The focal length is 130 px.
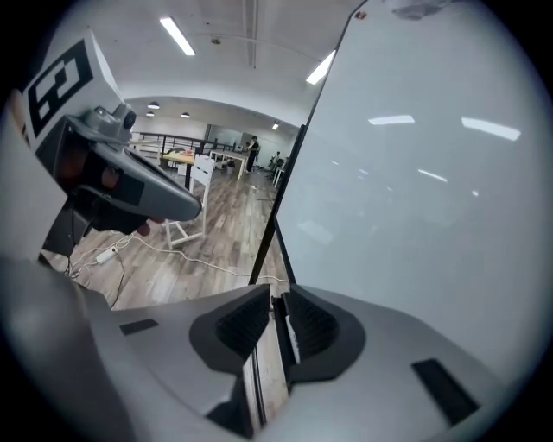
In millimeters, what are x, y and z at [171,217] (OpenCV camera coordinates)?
(-96, -3, 97)

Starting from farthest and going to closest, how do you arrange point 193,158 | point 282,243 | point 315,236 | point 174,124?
point 174,124 > point 193,158 > point 282,243 > point 315,236

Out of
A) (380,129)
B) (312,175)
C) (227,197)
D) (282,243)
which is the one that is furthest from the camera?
(227,197)

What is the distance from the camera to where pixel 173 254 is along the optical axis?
1025 millimetres

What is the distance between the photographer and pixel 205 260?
1.138 metres

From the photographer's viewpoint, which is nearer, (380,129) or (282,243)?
(380,129)

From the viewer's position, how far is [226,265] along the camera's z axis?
1.194m

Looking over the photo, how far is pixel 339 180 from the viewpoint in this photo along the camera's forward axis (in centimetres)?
17.8

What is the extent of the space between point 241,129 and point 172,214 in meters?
4.928

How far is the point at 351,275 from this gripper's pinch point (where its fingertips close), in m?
0.086

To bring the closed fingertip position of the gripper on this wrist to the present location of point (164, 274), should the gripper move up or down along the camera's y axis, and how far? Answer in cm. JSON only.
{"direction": "down", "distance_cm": 38.7}

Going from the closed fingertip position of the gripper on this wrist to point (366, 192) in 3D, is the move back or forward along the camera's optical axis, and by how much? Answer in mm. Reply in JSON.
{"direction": "forward", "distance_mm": 21}

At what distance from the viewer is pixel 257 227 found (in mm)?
2017

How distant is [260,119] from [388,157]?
4.967m

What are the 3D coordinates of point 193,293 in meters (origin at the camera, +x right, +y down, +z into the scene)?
(-0.664, 0.555, 0.831)

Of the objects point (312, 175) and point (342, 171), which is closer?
point (342, 171)

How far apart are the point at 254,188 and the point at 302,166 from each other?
144.52 inches

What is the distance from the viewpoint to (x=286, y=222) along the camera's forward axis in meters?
0.351

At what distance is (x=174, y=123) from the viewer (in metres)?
3.181

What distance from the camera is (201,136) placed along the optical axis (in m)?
3.726

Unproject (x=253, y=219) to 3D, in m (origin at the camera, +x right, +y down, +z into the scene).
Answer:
(-0.440, -0.033, 2.176)

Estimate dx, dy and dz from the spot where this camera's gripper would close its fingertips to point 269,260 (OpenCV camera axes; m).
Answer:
(-0.116, 0.400, 1.382)

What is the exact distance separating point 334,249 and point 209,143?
16.293 feet

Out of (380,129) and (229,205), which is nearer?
(380,129)

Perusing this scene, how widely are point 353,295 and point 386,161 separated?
142mm

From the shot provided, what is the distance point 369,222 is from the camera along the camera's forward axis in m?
0.119

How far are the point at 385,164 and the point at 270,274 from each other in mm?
1360
